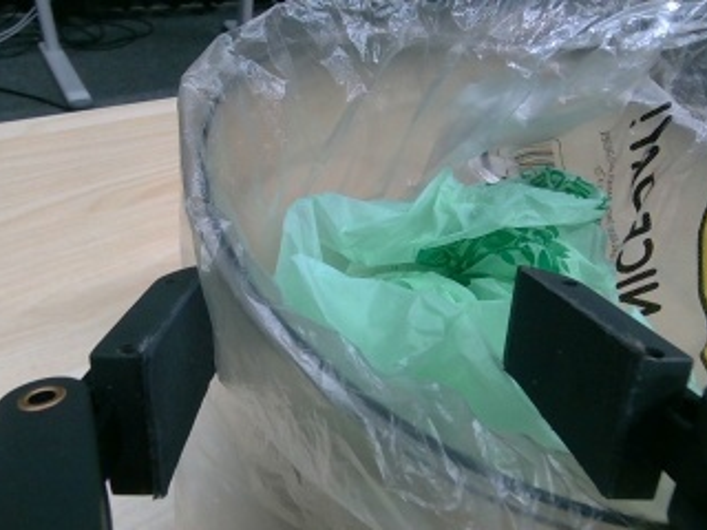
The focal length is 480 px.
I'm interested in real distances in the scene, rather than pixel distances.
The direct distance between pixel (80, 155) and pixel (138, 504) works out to 249 millimetres.
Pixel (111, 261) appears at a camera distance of 269 millimetres.
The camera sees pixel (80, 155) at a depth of 327 millimetres.
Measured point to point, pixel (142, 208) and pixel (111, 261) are 49 millimetres apart.
